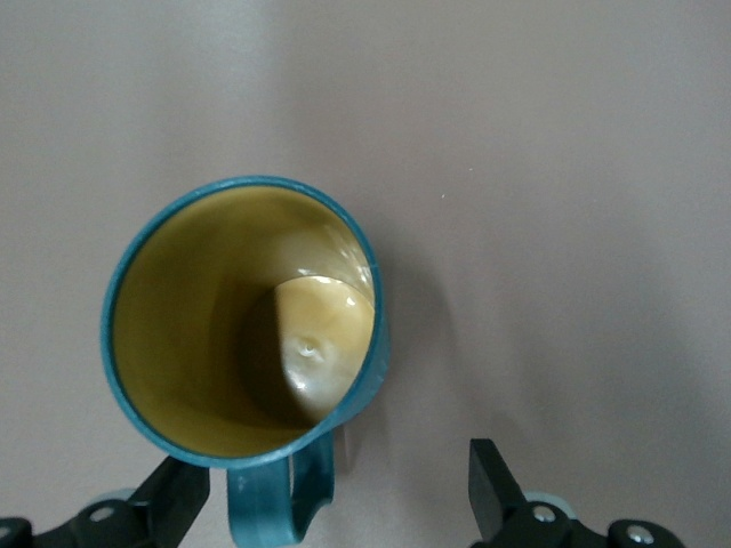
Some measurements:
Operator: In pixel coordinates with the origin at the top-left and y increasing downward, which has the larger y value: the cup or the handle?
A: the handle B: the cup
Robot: A
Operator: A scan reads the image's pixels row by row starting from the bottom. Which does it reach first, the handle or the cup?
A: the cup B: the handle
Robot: B
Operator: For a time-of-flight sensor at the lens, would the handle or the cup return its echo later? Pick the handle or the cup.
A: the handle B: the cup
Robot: B
